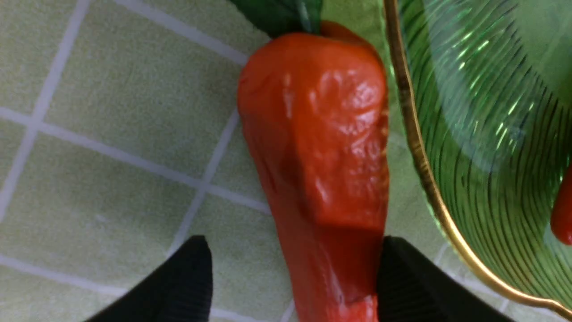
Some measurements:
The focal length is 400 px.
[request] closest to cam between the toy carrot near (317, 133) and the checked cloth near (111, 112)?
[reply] the toy carrot
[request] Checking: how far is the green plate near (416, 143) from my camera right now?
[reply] around 10.3 centimetres
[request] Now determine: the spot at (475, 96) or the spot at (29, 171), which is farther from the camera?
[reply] the spot at (475, 96)
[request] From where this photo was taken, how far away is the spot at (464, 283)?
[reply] around 16.6 centimetres
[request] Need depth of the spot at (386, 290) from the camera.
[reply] around 10.8 centimetres
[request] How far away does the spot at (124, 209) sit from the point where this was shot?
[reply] around 12.0 centimetres
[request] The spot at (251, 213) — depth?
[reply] around 13.2 centimetres
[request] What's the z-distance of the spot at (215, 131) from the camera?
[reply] around 12.2 centimetres
